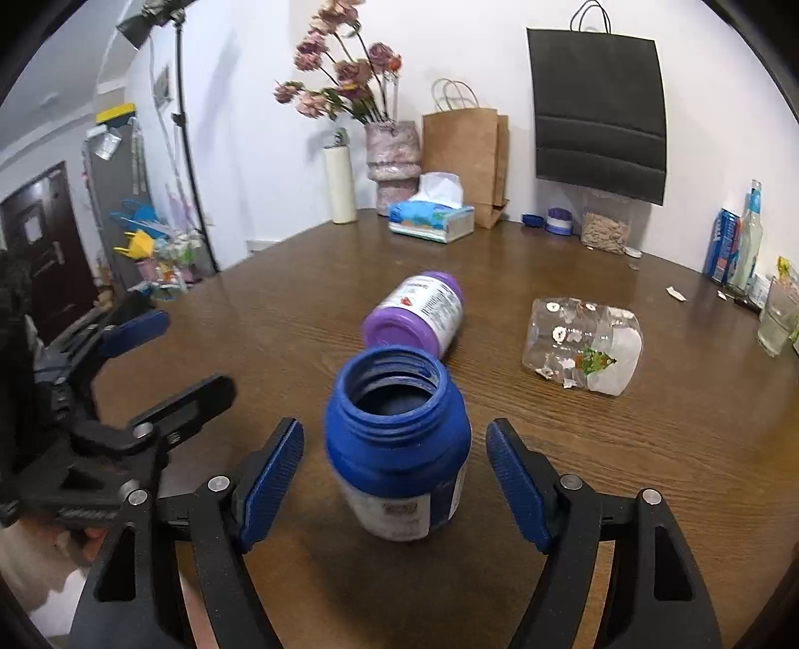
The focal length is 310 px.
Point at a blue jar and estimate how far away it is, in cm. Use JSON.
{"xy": [398, 429], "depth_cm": 9.7}
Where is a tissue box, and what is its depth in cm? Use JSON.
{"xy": [431, 221], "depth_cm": 50.7}
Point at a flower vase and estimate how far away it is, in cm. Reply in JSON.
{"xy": [392, 143], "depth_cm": 59.0}
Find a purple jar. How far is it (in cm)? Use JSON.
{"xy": [423, 312], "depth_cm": 22.1}
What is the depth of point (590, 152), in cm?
38.0
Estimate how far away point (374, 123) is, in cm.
57.1
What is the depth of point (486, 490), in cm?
16.5
